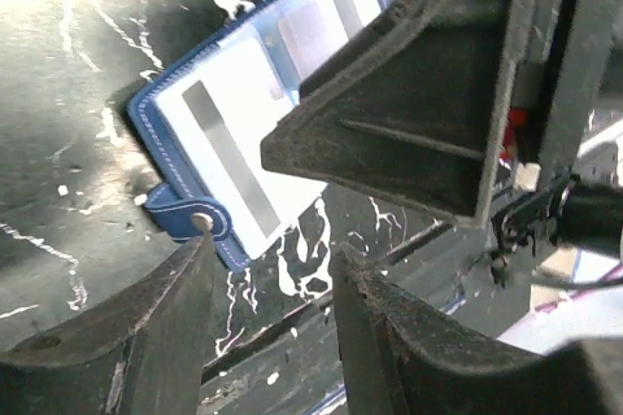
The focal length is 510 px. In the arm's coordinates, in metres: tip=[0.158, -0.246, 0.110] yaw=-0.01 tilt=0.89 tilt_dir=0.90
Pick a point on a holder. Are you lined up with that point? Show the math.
Holder: pixel (248, 94)
Where the gripper would land if it went straight down: (143, 193)
Offset right in the picture: about 0.048 m
Offset up in the picture: about 0.042 m
Picture right, in the arm's axes = (cos(yaw), sin(yaw)) = (cos(-0.01), sin(-0.01)) = (1.000, -0.010)
Picture up, in the arm's axes = (-sin(yaw), cos(yaw)) = (0.010, 1.000)
Move = offset right * picture right + offset up * picture up = 0.048 * (1.000, -0.010) + 0.042 * (0.010, 1.000) = (0.048, 0.042) m
Goal = tip + move = (0.158, -0.246) + (0.048, 0.042) = (0.206, -0.204) m
Distance to move = sqrt(0.048^2 + 0.042^2) = 0.064 m
Lined up (within 0.02 m)? 0.064 >= 0.02, so no
